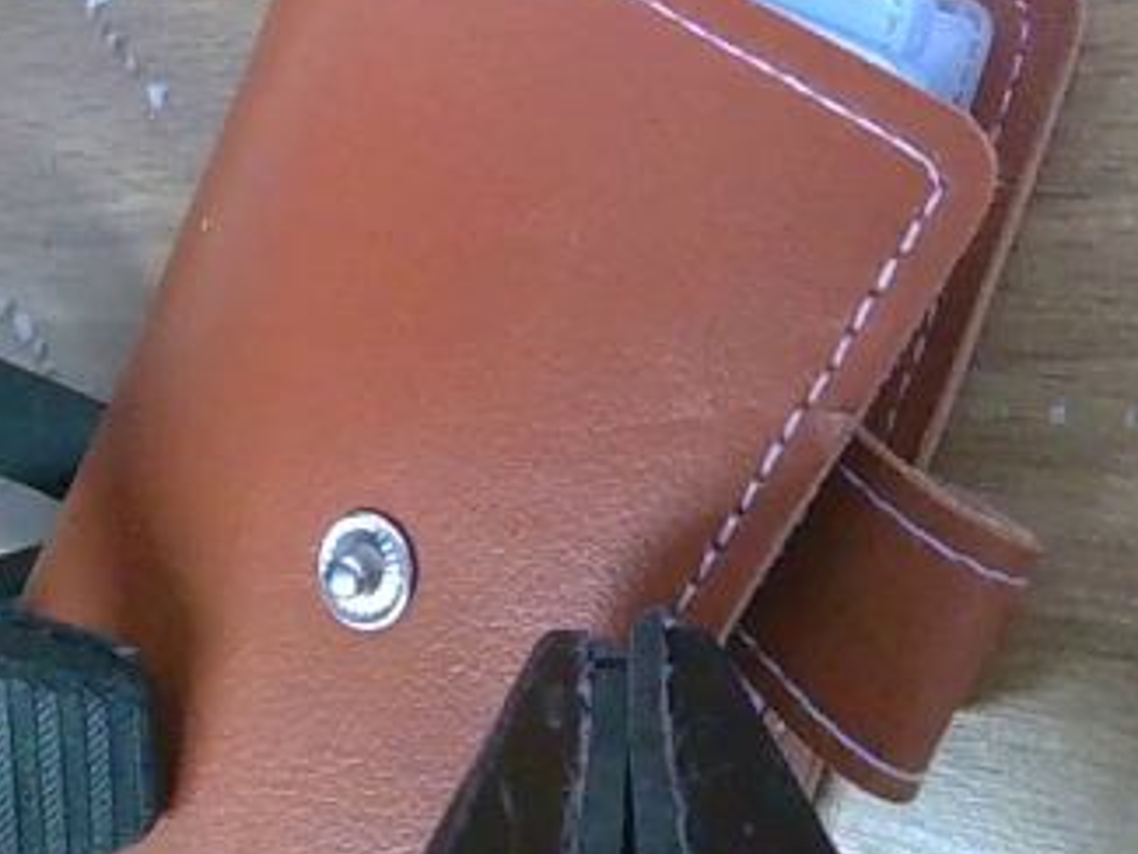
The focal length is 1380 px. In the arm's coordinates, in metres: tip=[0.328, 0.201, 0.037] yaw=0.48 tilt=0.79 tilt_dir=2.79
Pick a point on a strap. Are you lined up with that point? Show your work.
Strap: pixel (898, 617)
Going straight down, the gripper lands at: (801, 642)
Offset right in the picture ~ 0.016 m
Offset up in the picture ~ 0.006 m
Picture right, in the arm's axes = (cos(yaw), sin(yaw)) = (cos(0.48), sin(0.48)) = (0.887, 0.462)
Picture up, in the arm's axes = (-sin(yaw), cos(yaw)) = (-0.462, 0.887)
Move = offset right * picture right + offset up * picture up = 0.016 * (0.887, 0.462) + 0.006 * (-0.462, 0.887) = (0.011, 0.013) m
Target = tip + move = (0.328, 0.201) + (0.011, 0.013) = (0.339, 0.214) m
Length of the move = sqrt(0.011**2 + 0.013**2) = 0.017 m
Lined up (within 0.02 m)? 0.017 < 0.02, so yes
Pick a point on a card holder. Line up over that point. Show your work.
Card holder: pixel (512, 302)
Going straight down, the gripper lands at: (801, 642)
Offset right in the picture ~ -0.010 m
Offset up in the picture ~ 0.029 m
Picture right, in the arm's axes = (cos(yaw), sin(yaw)) = (cos(0.48), sin(0.48)) = (0.887, 0.462)
Picture up, in the arm's axes = (-sin(yaw), cos(yaw)) = (-0.462, 0.887)
Move = offset right * picture right + offset up * picture up = -0.010 * (0.887, 0.462) + 0.029 * (-0.462, 0.887) = (-0.022, 0.021) m
Target = tip + move = (0.328, 0.201) + (-0.022, 0.021) = (0.306, 0.222) m
Length of the move = sqrt((-0.022)**2 + 0.021**2) = 0.030 m
Lined up already (within 0.02 m)? 0.030 >= 0.02, so no
